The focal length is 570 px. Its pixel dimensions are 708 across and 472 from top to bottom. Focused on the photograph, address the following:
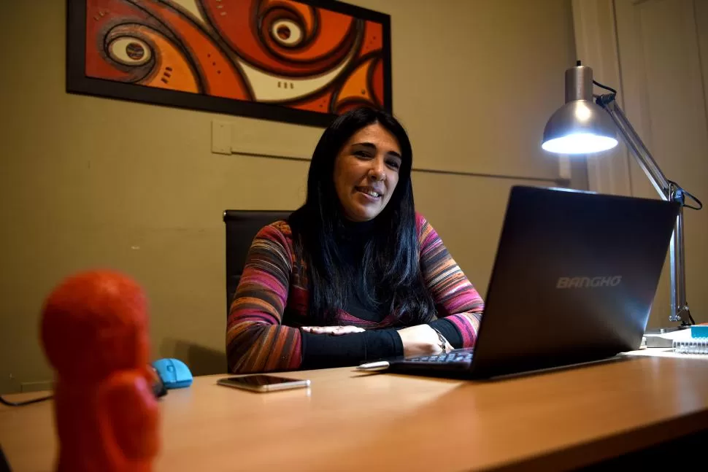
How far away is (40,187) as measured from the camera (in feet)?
5.75

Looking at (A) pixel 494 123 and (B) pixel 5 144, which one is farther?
(A) pixel 494 123

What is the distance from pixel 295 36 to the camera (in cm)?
221

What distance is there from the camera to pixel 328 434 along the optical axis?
18.0 inches

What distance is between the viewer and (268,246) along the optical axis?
132cm

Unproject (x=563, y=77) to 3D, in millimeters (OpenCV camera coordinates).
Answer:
(1112, -842, 3020)

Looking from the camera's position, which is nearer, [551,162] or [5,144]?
[5,144]

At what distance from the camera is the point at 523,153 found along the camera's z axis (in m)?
2.85

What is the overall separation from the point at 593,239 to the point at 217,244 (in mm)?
1512

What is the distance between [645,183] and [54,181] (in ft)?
8.47

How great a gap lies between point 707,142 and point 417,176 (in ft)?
4.50

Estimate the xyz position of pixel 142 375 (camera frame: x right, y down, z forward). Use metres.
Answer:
(-0.11, 0.07, 0.28)

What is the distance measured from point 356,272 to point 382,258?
0.27ft

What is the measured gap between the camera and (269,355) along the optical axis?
105 centimetres

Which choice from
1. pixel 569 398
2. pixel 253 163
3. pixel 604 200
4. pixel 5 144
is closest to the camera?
pixel 569 398

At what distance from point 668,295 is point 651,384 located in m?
2.42

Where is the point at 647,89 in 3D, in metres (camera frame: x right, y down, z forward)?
(1.43, -0.72, 2.78)

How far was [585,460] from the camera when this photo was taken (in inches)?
15.9

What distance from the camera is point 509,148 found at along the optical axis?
2812 mm

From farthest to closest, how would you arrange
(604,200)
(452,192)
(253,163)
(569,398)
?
(452,192) > (253,163) > (604,200) > (569,398)

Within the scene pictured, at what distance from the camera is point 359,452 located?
40 centimetres

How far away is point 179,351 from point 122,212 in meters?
0.50

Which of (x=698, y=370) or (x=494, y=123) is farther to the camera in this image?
(x=494, y=123)
